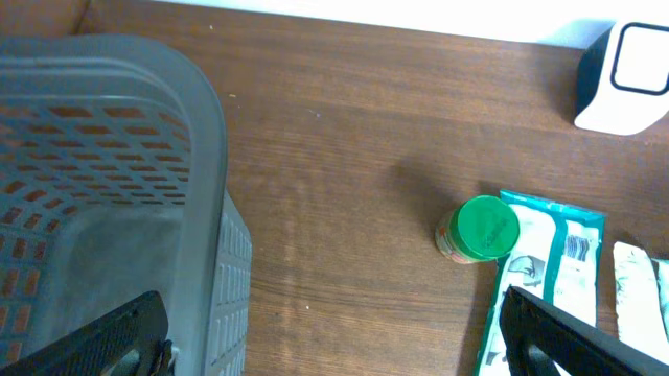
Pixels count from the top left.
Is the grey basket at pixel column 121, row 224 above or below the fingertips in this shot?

above

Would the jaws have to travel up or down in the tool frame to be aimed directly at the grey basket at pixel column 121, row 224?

down

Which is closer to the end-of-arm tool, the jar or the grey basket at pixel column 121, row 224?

jar

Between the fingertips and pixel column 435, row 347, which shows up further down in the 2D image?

pixel column 435, row 347

